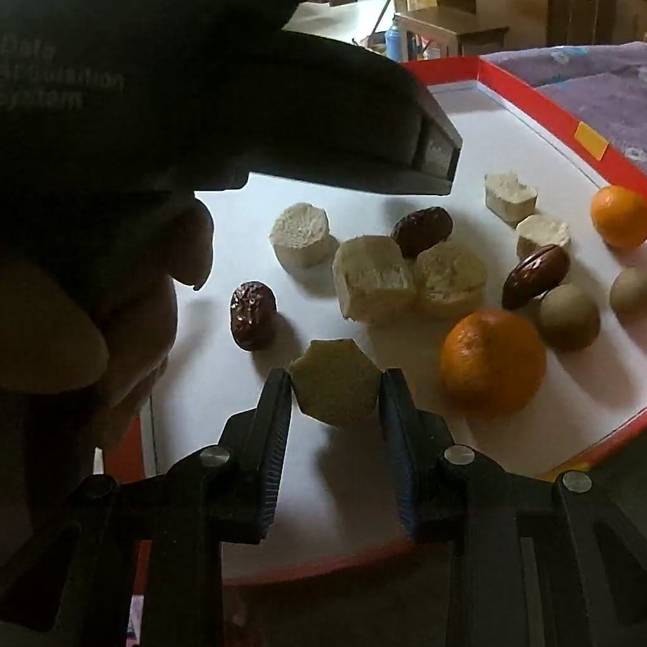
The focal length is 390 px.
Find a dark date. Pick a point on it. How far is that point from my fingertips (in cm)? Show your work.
Where the fingertips would meet: pixel (332, 391), depth ≈ 12.9 cm
Dark date: pixel (253, 315), depth ≈ 14.5 cm
Forward = object depth - fingertip depth = 14.5 - 12.9 = 1.6 cm
Right of the fingertips ≈ -2.9 cm
Down from the fingertips ≈ -2.4 cm
Total distance = sqrt(forward^2 + right^2 + down^2) = sqrt(1.6^2 + (-2.9)^2 + (-2.4)^2) = 4.1 cm
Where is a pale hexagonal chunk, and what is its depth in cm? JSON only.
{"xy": [334, 381], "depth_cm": 11.8}
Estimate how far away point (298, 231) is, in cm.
16.7
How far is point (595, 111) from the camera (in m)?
0.24
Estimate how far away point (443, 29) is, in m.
1.09
